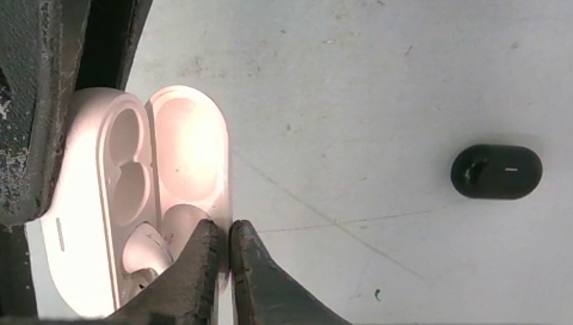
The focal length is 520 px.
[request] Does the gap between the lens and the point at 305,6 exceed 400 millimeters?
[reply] no
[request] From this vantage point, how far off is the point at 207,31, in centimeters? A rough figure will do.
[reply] around 29 centimeters
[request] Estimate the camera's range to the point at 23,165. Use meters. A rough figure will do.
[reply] around 0.10 meters
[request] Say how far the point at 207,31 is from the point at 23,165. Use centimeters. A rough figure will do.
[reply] around 21 centimeters
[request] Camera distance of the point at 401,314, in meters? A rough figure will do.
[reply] around 0.43 meters
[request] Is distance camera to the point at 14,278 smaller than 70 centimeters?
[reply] yes
